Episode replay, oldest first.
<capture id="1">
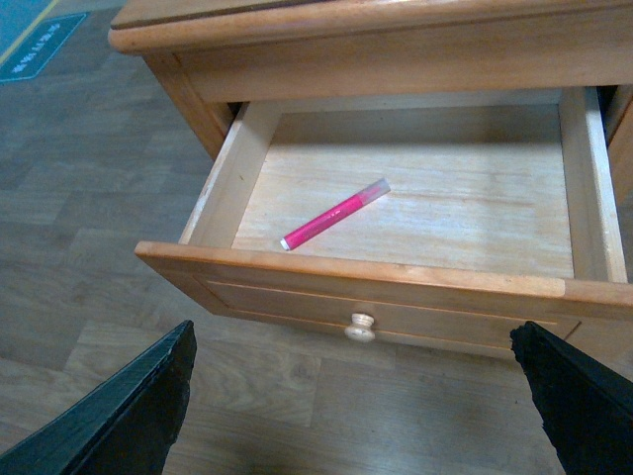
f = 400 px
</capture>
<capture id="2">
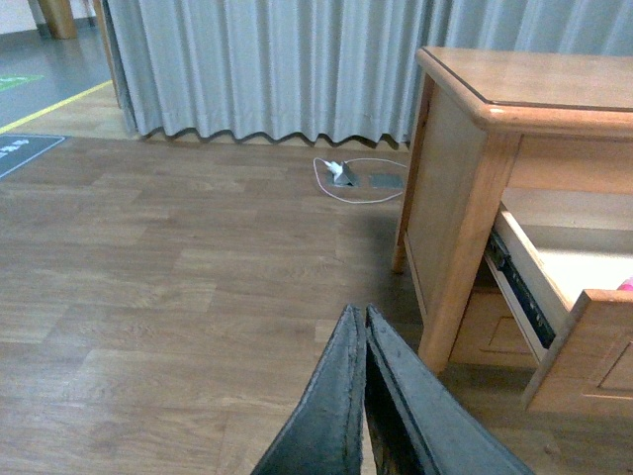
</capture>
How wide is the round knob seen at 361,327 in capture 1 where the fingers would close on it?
2.2 centimeters or so.

